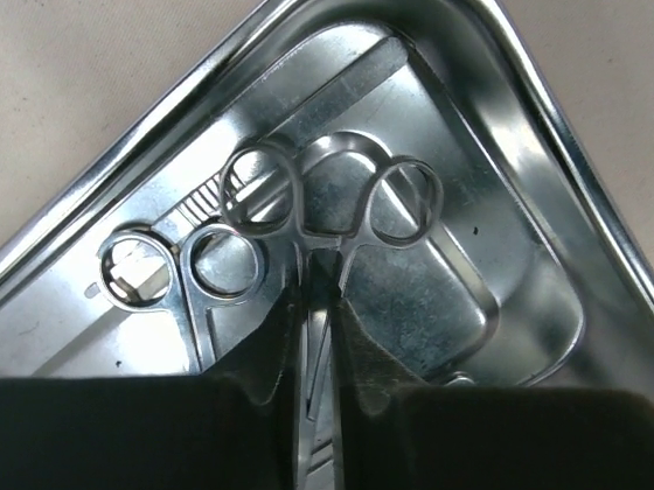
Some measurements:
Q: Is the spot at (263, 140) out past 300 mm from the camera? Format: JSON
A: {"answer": false}
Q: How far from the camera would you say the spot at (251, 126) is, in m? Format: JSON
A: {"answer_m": 0.132}
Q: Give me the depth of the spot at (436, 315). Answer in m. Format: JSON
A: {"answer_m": 0.159}
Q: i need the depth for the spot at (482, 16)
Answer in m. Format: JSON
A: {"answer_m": 0.086}
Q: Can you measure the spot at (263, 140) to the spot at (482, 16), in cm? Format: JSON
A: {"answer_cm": 6.9}
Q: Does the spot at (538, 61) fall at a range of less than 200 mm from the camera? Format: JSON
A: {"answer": true}
